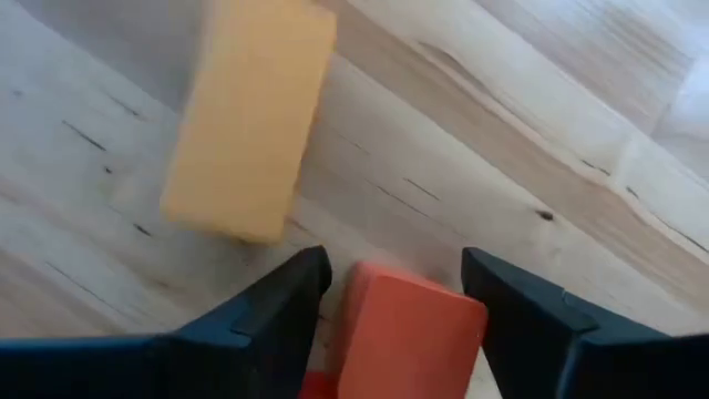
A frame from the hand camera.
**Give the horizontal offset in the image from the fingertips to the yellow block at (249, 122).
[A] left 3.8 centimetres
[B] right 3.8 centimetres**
A

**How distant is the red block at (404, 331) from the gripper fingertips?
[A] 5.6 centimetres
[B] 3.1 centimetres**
B

